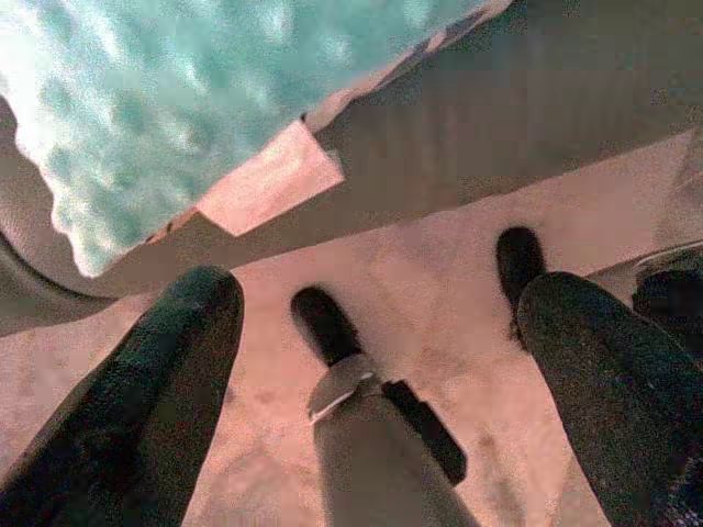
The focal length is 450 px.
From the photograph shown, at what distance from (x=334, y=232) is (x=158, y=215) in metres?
0.119

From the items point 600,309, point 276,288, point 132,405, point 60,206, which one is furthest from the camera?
point 276,288

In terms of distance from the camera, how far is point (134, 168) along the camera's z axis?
4.69 inches

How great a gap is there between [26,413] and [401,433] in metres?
0.680

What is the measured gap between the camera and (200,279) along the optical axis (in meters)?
0.091

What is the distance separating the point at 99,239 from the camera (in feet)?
0.446

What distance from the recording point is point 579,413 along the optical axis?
0.267 feet

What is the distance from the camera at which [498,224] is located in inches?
26.48

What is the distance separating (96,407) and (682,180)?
0.838m

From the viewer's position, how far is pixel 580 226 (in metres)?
0.681

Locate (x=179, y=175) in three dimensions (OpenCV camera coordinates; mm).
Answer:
(-48, -24, 122)

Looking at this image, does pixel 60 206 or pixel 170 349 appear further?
pixel 60 206

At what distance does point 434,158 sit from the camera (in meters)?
0.225

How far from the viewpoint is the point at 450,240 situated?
0.671 meters

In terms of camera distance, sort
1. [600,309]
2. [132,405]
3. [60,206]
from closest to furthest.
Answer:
1. [132,405]
2. [600,309]
3. [60,206]

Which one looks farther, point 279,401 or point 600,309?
point 279,401

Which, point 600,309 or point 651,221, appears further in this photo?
point 651,221

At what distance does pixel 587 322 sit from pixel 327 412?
10.53 inches

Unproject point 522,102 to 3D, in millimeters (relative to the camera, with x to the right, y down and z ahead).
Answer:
(81, -78, 218)

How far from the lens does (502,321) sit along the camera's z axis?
69.3 cm

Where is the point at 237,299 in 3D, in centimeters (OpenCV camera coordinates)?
(-2.6, 0.8, 9.9)

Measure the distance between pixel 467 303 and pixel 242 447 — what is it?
0.412m

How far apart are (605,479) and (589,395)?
1.3 cm
